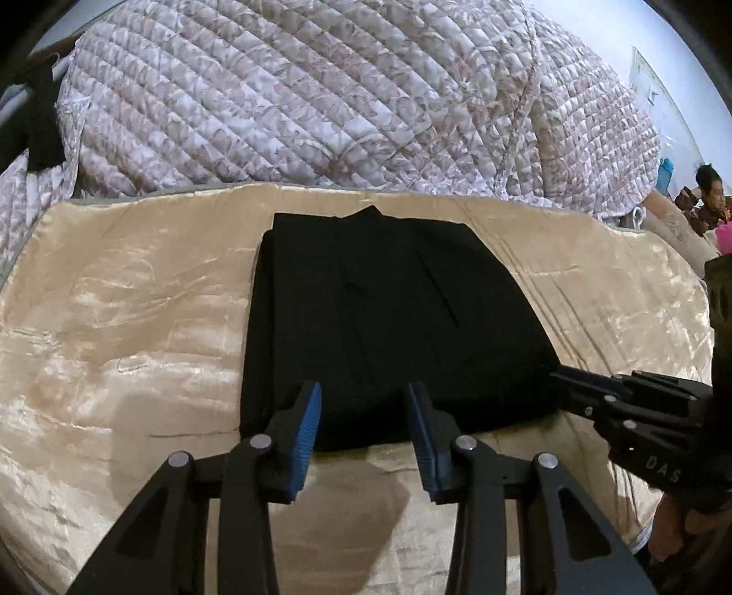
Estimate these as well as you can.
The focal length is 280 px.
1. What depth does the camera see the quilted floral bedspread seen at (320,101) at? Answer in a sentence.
From the lens, the quilted floral bedspread seen at (320,101) is about 12.2 inches away.
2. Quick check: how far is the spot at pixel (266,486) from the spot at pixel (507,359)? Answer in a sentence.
From the spot at pixel (266,486) to the spot at pixel (507,359) it is 5.9 inches.
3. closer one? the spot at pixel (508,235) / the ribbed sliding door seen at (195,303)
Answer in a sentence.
I'd need a view that shows the ribbed sliding door, and this one doesn't.
